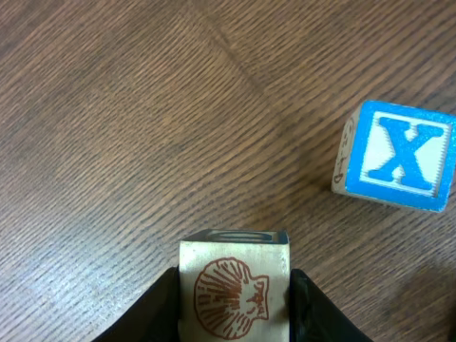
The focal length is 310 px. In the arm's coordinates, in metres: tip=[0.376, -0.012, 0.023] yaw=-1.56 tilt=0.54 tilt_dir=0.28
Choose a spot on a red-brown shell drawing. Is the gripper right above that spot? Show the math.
Red-brown shell drawing: at (231, 293)
Where the gripper would land: (234, 283)
Gap right in the image ≈ 0.001 m
Gap up in the image ≈ 0.000 m
Image right, in the arm's axes = (cos(yaw), sin(yaw)) = (cos(-1.56), sin(-1.56)) = (0.011, -1.000)
Image up, in the arm's axes = (-sin(yaw), cos(yaw)) = (1.000, 0.011)
Move = gap right * image right + gap up * image up = 0.001 * (0.011, -1.000) + 0.000 * (1.000, 0.011) = (0.000, -0.001) m
New position = tip + move = (0.376, -0.012) + (0.000, -0.001) = (0.376, -0.013) m
Length of the move = sqrt(0.000^2 + (-0.001)^2) = 0.001 m
Lined up (within 0.02 m)? 0.001 < 0.02, so yes
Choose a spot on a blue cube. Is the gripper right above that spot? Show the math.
Blue cube: at (400, 143)
Where the gripper would land: (234, 283)
Gap right in the image ≈ 0.049 m
Gap up in the image ≈ 0.042 m
Image right, in the arm's axes = (cos(yaw), sin(yaw)) = (cos(-1.56), sin(-1.56)) = (0.011, -1.000)
Image up, in the arm's axes = (-sin(yaw), cos(yaw)) = (1.000, 0.011)
Move = gap right * image right + gap up * image up = 0.049 * (0.011, -1.000) + 0.042 * (1.000, 0.011) = (0.043, -0.049) m
New position = tip + move = (0.376, -0.012) + (0.043, -0.049) = (0.419, -0.061) m
Length of the move = sqrt(0.043^2 + (-0.049)^2) = 0.065 m
Lined up (within 0.02 m)? 0.065 >= 0.02, so no
